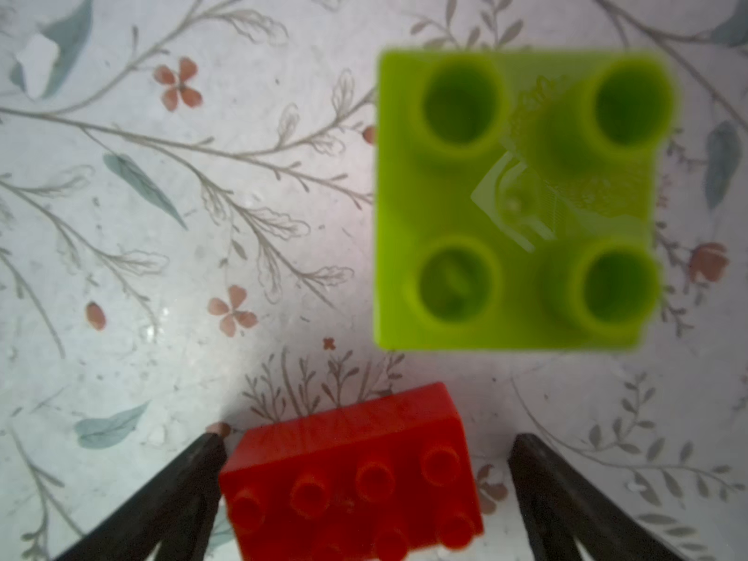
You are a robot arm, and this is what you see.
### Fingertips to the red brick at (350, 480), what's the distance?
around 16 mm

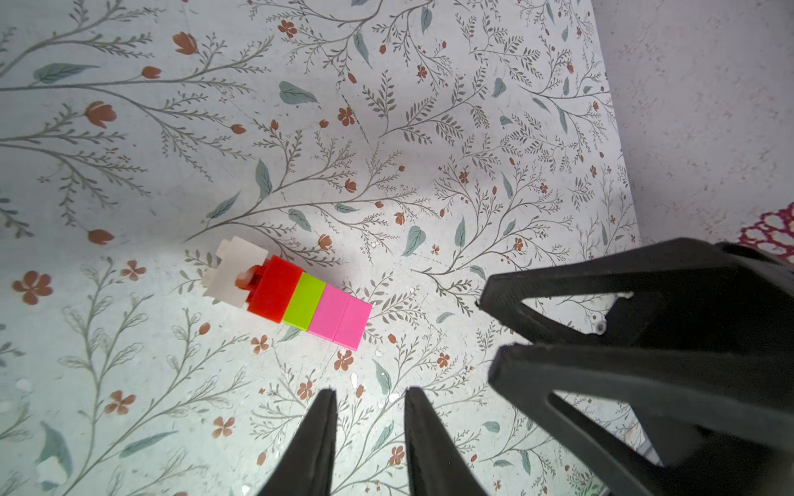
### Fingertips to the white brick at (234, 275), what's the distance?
around 108 mm

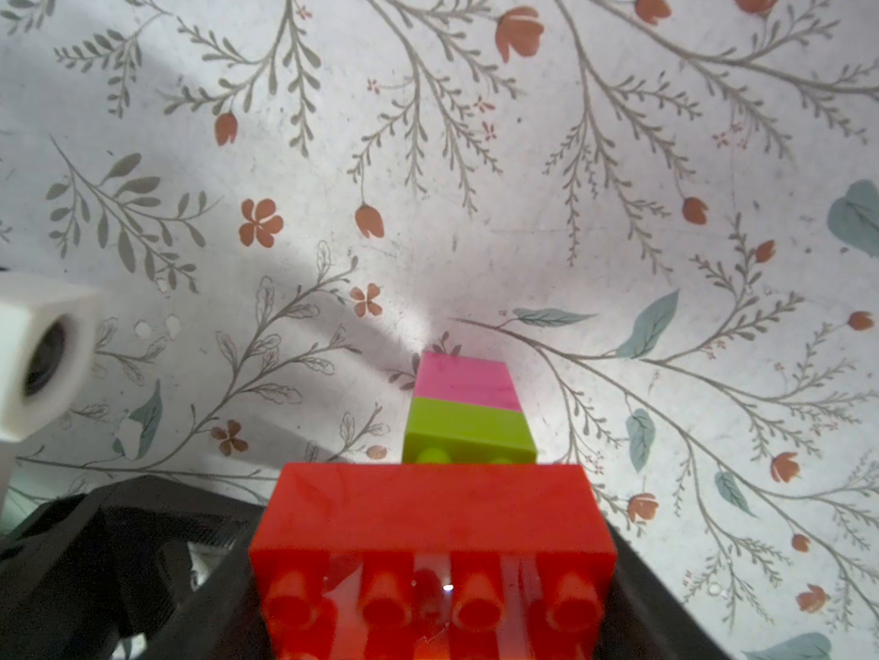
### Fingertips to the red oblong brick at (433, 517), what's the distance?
around 25 mm

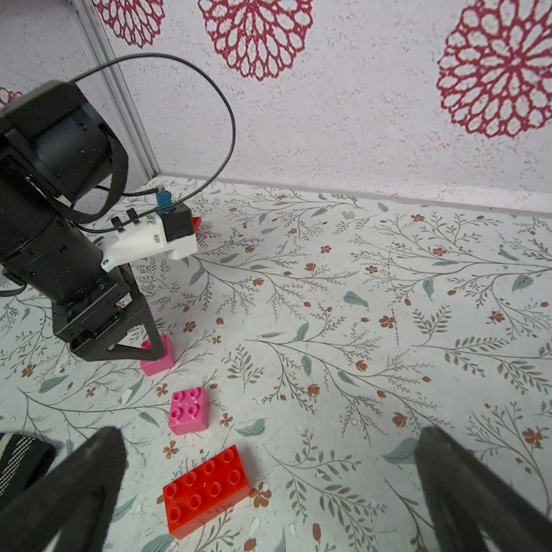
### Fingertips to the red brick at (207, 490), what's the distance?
around 188 mm

